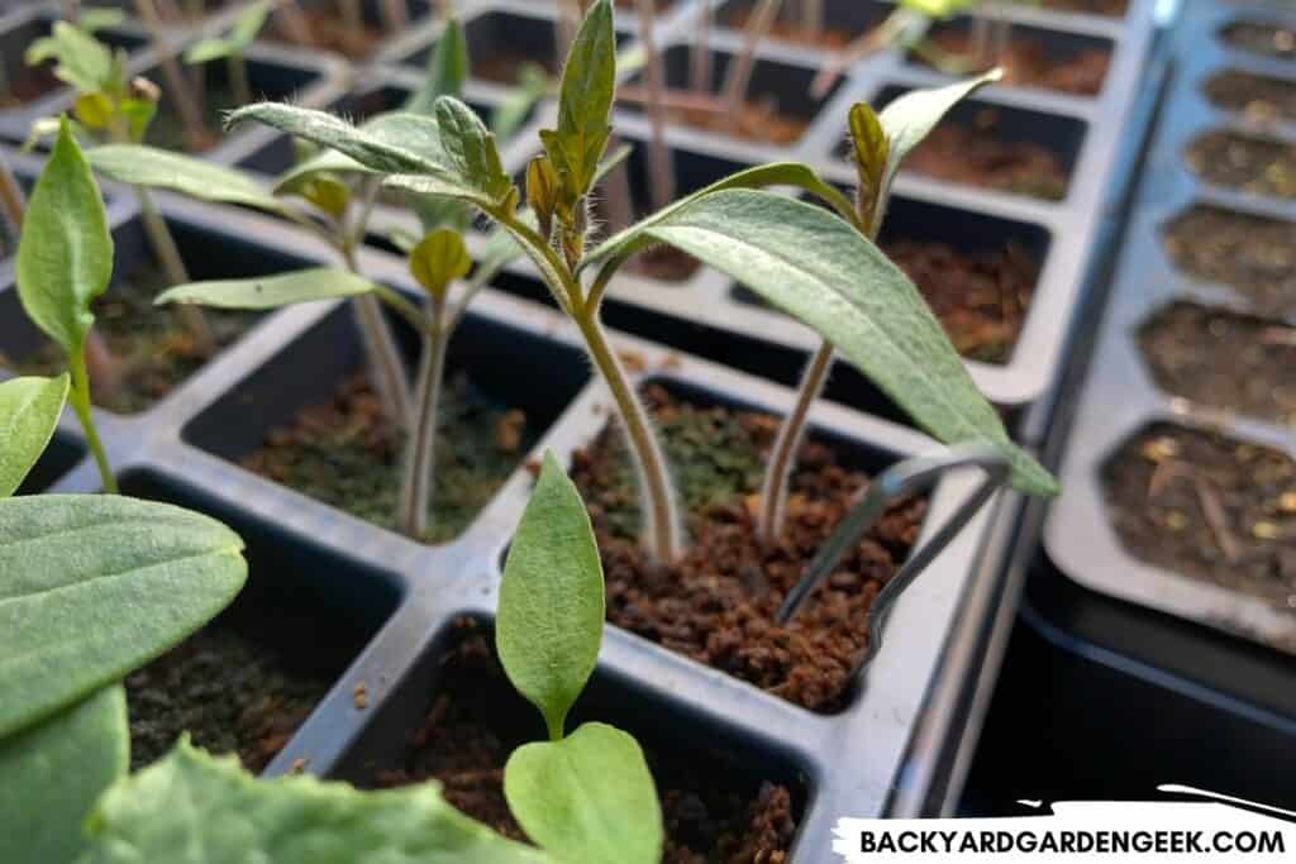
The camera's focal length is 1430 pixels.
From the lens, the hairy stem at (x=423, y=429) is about 7 inches away.
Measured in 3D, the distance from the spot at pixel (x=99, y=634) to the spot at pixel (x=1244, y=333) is 7 inches.
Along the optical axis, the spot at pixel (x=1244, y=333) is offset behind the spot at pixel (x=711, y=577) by 2 inches.
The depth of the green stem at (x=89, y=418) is 6 inches.
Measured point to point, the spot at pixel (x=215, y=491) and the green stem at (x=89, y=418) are 1 inch apart.
